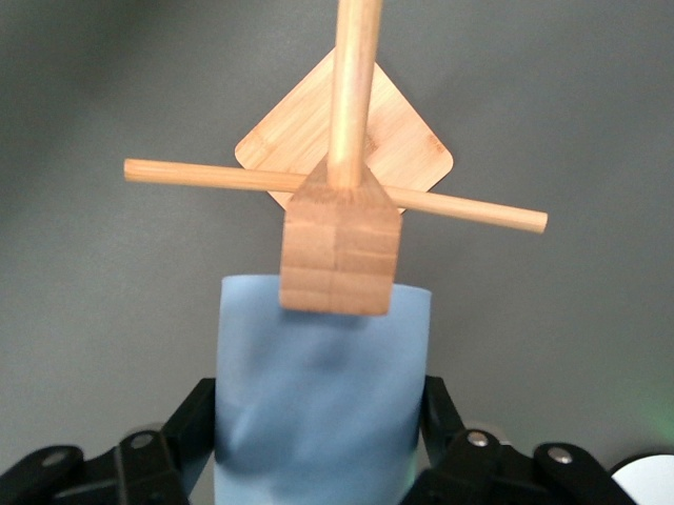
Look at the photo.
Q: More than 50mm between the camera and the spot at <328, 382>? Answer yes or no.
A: yes
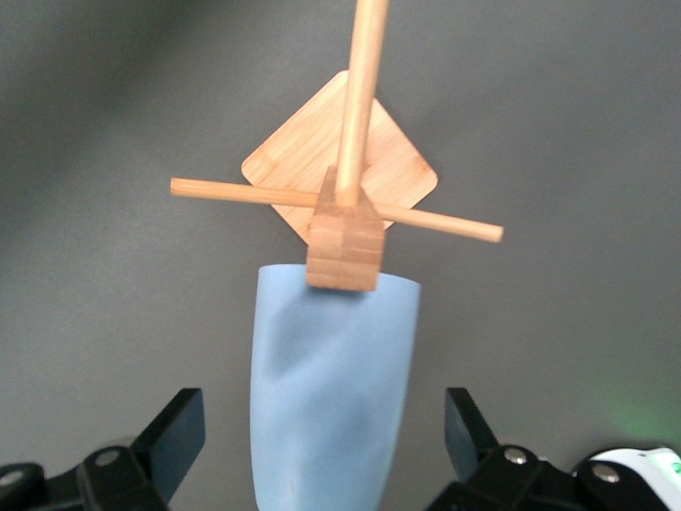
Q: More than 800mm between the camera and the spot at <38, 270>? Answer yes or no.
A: no
